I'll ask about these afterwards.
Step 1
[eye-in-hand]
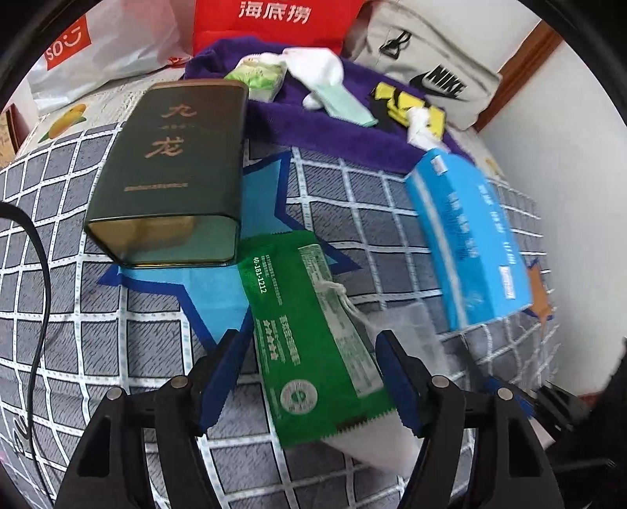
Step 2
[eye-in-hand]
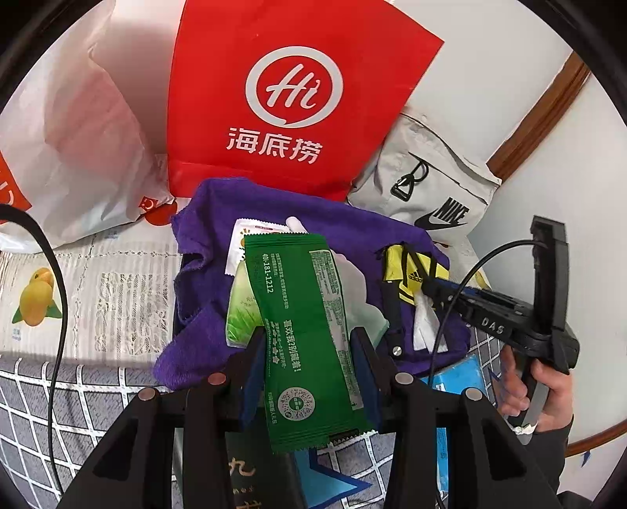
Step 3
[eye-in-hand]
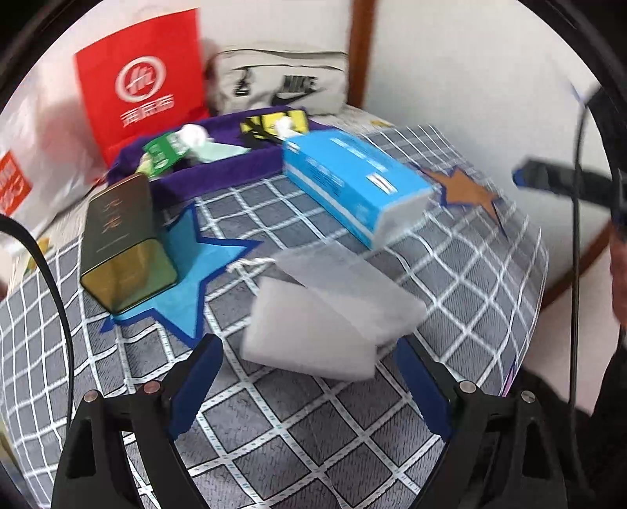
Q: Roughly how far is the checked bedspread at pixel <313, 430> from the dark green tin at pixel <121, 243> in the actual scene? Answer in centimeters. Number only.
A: 19
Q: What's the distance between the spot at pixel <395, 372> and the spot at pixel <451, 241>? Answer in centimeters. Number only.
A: 16
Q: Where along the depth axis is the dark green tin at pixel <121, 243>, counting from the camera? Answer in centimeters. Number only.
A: 14
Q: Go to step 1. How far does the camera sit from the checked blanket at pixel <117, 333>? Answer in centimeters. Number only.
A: 11
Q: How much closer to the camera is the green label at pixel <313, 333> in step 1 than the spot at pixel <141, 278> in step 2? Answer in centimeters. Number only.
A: 7
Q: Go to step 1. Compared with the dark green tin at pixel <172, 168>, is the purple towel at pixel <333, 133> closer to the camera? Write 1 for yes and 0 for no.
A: 0
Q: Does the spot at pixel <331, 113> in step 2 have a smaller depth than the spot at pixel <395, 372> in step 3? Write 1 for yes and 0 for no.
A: 0
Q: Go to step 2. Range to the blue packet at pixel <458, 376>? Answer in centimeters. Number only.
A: 20
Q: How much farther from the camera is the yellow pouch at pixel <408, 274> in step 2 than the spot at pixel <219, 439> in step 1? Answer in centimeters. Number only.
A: 20
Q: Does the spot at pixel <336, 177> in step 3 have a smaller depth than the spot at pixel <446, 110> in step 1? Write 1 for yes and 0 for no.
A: 1
